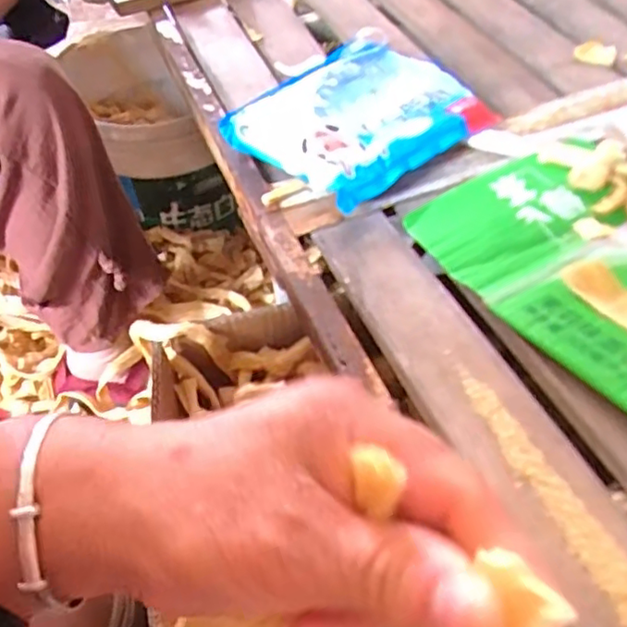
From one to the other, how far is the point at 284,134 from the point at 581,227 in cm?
23.1

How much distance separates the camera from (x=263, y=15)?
26.49 inches

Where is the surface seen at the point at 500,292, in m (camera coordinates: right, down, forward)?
(0.119, -0.013, 0.391)

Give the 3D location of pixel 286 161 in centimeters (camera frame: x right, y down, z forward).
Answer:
(-2.1, -11.9, 48.0)

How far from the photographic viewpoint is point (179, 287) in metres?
0.80

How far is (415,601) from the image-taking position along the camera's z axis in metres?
0.15

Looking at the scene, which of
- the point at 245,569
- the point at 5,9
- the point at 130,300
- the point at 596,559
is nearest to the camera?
the point at 245,569

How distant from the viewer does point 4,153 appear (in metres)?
0.48

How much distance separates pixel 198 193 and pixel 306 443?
68.3 cm

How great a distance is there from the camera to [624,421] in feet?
1.09

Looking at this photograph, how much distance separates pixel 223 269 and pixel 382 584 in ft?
2.29

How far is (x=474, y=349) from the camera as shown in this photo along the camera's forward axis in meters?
0.38

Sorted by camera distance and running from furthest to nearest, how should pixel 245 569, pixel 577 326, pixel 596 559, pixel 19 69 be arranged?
1. pixel 19 69
2. pixel 577 326
3. pixel 596 559
4. pixel 245 569

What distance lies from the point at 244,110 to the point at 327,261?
16.0 cm

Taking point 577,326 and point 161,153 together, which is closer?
point 577,326

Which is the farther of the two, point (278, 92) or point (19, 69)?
point (278, 92)

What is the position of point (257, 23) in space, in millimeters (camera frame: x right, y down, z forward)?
(-60, -310, 657)

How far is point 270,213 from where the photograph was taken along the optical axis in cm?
47.8

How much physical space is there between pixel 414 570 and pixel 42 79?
0.45 m

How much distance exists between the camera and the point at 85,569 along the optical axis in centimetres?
18.2

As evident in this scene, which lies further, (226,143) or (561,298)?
(226,143)

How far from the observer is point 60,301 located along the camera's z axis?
0.60 m

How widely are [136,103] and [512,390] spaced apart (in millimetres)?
752
